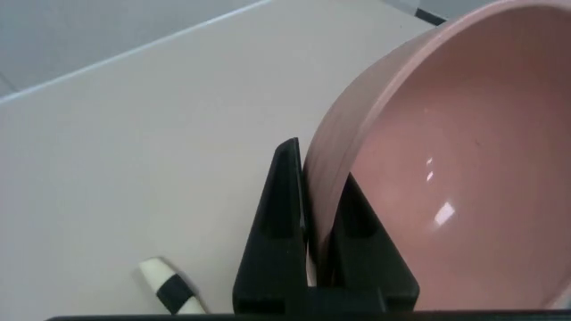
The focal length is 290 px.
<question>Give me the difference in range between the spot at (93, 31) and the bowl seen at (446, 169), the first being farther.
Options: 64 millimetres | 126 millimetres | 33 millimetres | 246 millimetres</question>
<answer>246 millimetres</answer>
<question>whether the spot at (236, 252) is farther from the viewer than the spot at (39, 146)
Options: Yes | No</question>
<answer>No</answer>
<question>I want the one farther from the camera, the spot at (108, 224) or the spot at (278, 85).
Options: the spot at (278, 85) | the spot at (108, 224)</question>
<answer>the spot at (278, 85)</answer>
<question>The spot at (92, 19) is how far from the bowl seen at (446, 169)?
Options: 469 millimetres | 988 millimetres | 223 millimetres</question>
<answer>469 millimetres</answer>
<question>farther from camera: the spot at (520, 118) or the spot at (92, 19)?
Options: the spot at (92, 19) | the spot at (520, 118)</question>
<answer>the spot at (92, 19)</answer>
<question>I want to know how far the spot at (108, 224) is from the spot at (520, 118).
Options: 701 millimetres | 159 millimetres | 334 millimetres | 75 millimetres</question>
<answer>334 millimetres</answer>
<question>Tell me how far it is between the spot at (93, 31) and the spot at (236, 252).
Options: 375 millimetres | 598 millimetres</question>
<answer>375 millimetres</answer>
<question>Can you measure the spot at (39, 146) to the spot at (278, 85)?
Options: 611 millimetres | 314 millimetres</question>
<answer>314 millimetres</answer>
